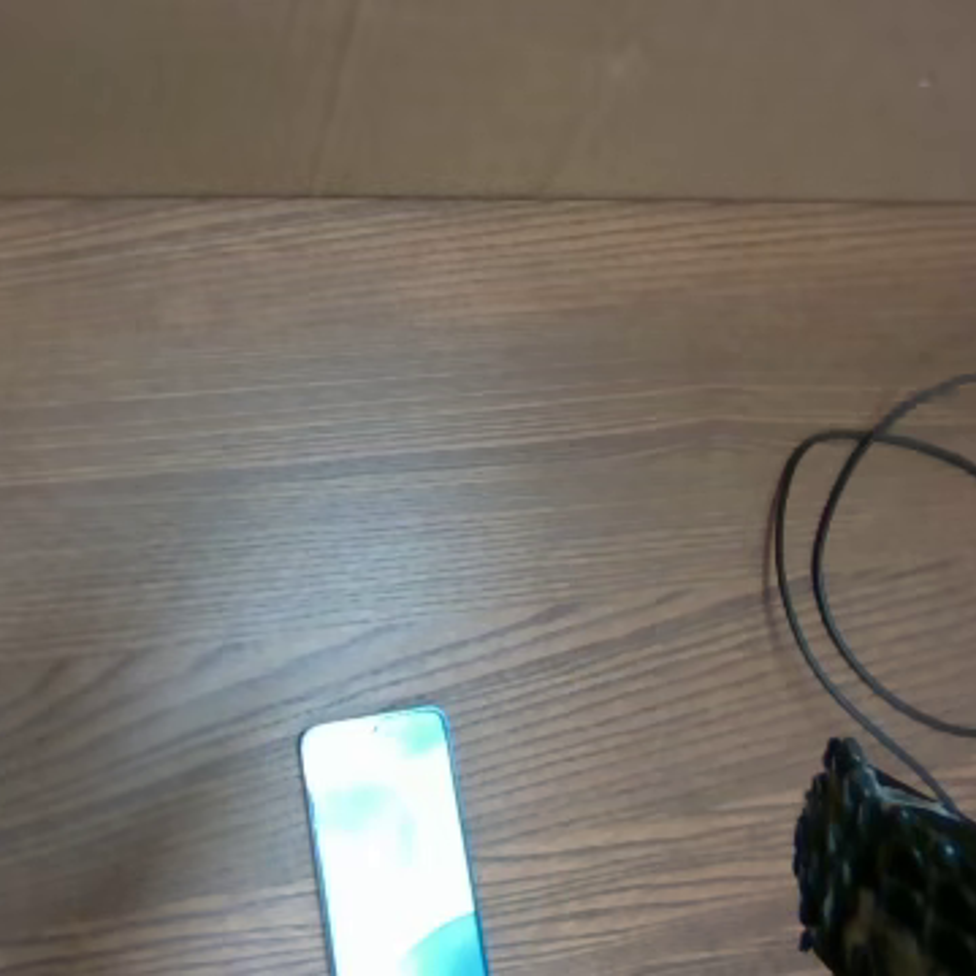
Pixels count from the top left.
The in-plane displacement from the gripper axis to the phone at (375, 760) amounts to 0.5 inches left and 9.6 inches down.
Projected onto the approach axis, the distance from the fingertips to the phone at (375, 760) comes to 10.5 inches.
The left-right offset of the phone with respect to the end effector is 0.5 inches left.
